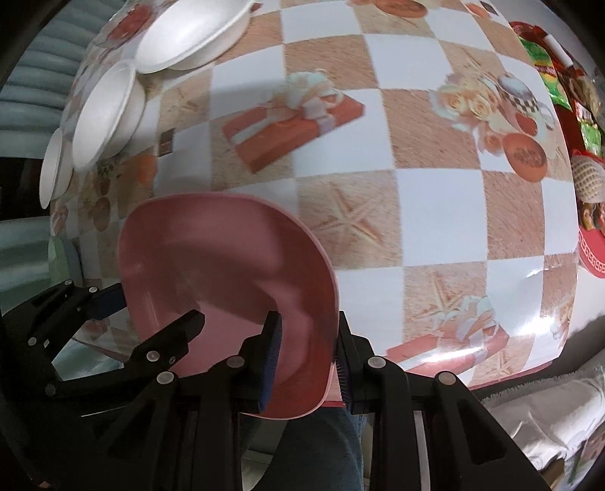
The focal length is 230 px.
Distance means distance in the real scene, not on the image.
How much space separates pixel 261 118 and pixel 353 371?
15.5 cm

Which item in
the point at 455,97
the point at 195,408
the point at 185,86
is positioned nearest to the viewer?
the point at 195,408

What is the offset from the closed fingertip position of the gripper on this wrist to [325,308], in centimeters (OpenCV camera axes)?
(0.9, -1.1, -1.7)

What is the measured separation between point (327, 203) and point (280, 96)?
83 millimetres

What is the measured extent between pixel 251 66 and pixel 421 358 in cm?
24.6

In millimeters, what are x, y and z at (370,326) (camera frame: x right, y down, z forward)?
(41, 43, 138)

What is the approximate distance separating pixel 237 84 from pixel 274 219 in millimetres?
120

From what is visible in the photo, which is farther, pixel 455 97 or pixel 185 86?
pixel 185 86

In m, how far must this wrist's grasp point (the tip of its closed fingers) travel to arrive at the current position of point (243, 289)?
0.04

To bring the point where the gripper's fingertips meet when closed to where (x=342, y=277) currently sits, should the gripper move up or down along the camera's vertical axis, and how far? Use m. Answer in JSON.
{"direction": "up", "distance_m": 0.025}

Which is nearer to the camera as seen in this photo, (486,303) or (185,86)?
(486,303)

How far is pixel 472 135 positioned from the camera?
108 mm

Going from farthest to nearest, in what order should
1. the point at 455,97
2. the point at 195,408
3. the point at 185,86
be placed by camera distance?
the point at 185,86
the point at 455,97
the point at 195,408

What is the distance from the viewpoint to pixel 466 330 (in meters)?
0.12

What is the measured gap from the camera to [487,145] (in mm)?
106

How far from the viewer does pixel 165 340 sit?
88 millimetres

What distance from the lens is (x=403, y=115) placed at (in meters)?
0.12

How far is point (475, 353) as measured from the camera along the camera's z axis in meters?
0.12

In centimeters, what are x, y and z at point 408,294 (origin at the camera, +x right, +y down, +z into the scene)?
(6.2, 2.2, 13.1)

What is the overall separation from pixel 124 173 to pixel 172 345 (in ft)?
0.61

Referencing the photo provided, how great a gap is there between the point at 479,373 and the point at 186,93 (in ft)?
1.07

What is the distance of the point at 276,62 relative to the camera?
0.13 m

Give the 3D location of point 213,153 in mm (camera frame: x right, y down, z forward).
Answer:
(-66, -75, 146)

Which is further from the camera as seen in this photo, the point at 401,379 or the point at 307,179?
the point at 307,179

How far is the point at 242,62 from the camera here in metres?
0.13

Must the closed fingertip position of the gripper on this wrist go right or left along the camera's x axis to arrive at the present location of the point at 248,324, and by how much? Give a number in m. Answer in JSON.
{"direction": "left", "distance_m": 0.035}

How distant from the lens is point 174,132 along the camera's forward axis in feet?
0.49
